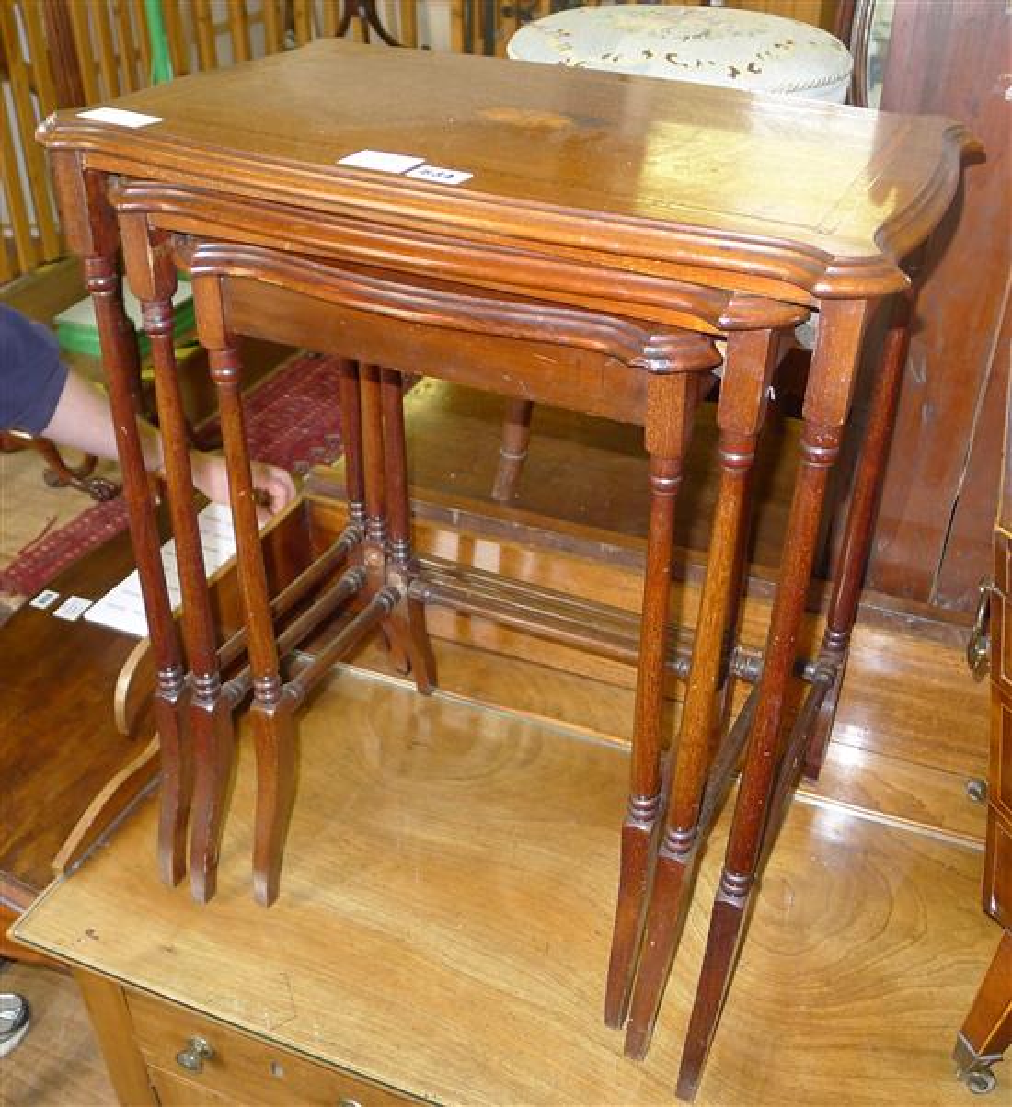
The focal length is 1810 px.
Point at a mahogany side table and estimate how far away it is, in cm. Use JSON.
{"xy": [527, 247], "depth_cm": 121.8}
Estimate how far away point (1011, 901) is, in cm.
134.9
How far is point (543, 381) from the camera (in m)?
1.256
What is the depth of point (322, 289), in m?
1.278
